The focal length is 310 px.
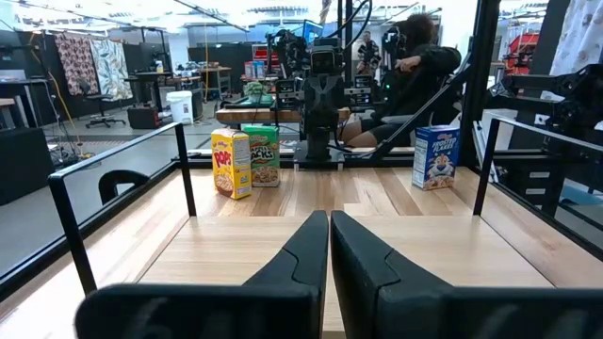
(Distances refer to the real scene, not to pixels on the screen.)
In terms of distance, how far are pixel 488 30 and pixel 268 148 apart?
52.7 centimetres

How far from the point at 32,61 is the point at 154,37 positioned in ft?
4.772

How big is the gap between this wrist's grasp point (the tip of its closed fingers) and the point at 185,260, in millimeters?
369

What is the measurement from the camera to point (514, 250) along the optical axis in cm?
41.7

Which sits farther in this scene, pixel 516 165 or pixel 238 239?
pixel 516 165

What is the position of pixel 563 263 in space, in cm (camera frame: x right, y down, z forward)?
(33.6, 11.7, 39.0)

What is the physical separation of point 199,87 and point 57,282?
15.170 ft

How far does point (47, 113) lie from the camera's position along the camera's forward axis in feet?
12.868

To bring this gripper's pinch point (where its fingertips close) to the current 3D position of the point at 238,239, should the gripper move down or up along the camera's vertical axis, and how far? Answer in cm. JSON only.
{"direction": "down", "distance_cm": 8.4}

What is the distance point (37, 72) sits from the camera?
3.662 m

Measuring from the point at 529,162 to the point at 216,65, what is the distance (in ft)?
14.110

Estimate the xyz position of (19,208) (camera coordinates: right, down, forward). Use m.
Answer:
(-2.493, 0.317, 2.651)

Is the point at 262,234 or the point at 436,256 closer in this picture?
the point at 436,256

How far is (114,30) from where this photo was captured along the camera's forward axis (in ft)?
13.617

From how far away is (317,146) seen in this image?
0.758 meters

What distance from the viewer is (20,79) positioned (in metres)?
3.344

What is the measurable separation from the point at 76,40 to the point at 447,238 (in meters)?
4.906

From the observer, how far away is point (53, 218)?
8.065ft

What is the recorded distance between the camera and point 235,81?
4476 mm

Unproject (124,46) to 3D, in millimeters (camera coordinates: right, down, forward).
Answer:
(-2555, -1801, 4326)

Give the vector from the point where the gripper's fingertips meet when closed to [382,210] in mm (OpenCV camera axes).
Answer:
(132, 49, 436)

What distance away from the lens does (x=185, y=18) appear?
4.100 metres

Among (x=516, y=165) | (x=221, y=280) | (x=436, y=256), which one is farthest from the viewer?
(x=516, y=165)

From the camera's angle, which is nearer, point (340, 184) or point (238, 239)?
point (238, 239)

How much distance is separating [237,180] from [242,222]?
0.366 feet

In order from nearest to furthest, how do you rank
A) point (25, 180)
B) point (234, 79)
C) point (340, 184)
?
1. point (340, 184)
2. point (25, 180)
3. point (234, 79)

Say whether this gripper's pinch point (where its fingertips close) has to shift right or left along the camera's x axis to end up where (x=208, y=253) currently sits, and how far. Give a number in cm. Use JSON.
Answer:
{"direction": "left", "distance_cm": 14.5}
